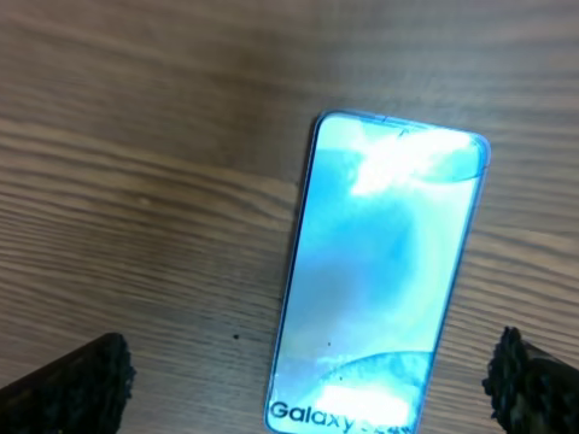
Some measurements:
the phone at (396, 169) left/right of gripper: right
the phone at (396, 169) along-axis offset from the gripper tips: 90 mm
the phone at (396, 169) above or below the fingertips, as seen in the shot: above
